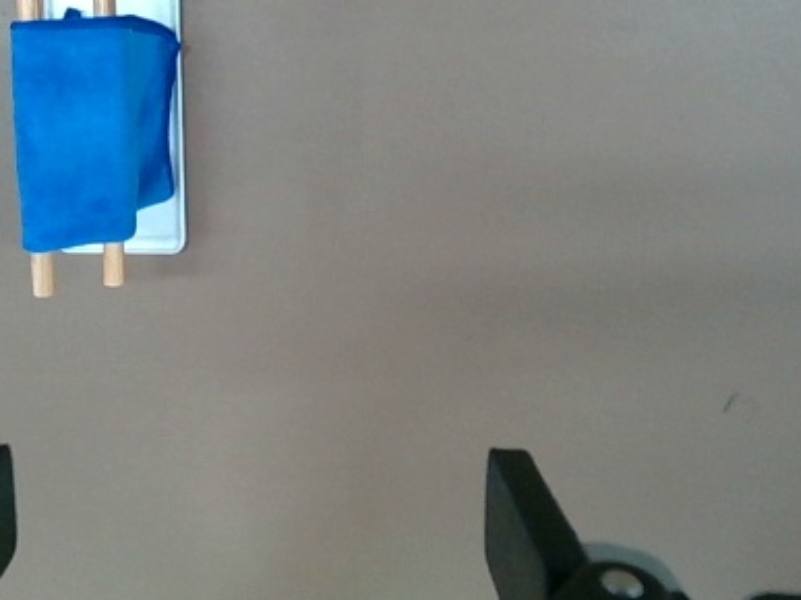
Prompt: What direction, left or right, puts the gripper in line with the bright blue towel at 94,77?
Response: left

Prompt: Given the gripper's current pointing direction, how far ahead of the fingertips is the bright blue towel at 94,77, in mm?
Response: 371

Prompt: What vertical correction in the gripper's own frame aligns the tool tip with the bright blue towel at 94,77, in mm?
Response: up 107

